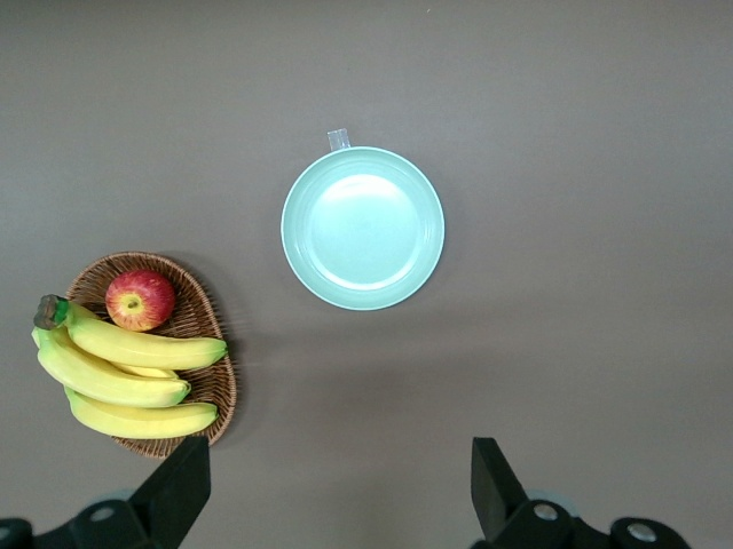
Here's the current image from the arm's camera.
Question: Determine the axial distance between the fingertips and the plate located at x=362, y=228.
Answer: Something like 40.1 centimetres.

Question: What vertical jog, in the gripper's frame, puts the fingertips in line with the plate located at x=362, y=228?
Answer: The gripper should go 9.2 centimetres up.

